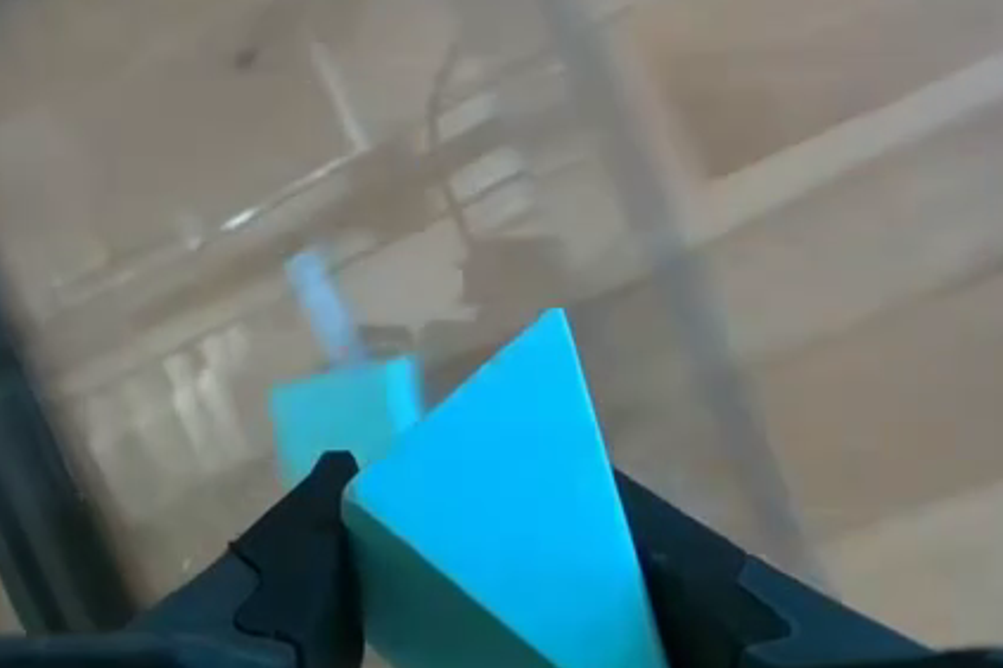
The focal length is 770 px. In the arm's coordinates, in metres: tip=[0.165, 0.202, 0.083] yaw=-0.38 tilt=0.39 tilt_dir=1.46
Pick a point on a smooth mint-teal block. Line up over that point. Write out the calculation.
Smooth mint-teal block: pixel (518, 531)
Spot straight below the gripper: (463, 497)
Offset right in the picture: about 0.007 m
Offset up in the picture: about 0.002 m
Picture right, in the arm's axes = (cos(yaw), sin(yaw)) = (cos(-0.38), sin(-0.38)) = (0.929, -0.371)
Picture up, in the arm's axes = (-sin(yaw), cos(yaw)) = (0.371, 0.929)
Move = offset right * picture right + offset up * picture up = 0.007 * (0.929, -0.371) + 0.002 * (0.371, 0.929) = (0.007, -0.001) m
Target = tip + move = (0.165, 0.202) + (0.007, -0.001) = (0.172, 0.201) m
Length of the move = sqrt(0.007^2 + (-0.001)^2) = 0.007 m
Lined up already (within 0.02 m)? 0.007 < 0.02, so yes
